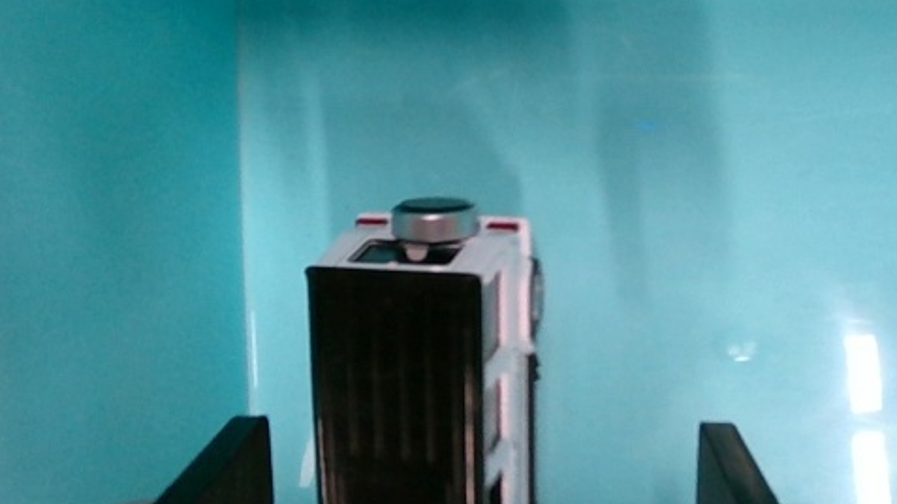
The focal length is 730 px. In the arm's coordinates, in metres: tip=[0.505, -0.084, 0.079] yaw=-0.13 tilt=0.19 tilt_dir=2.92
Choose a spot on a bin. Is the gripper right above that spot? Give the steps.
Bin: pixel (753, 4)
Spot straight below the gripper: (490, 436)
Gap right in the picture ≈ 0.060 m
Gap up in the picture ≈ 0.099 m
Picture right, in the arm's axes = (cos(yaw), sin(yaw)) = (cos(-0.13), sin(-0.13)) = (0.992, -0.130)
Picture up, in the arm's axes = (-sin(yaw), cos(yaw)) = (0.130, 0.992)
Move = gap right × picture right + gap up × picture up = 0.060 × (0.992, -0.130) + 0.099 × (0.130, 0.992) = (0.072, 0.090) m
Goal = tip + move = (0.505, -0.084) + (0.072, 0.090) = (0.577, 0.006) m
Length of the move = √(0.072² + 0.090²) = 0.115 m
Lined up (within 0.02 m)? 0.115 ≥ 0.02, so no
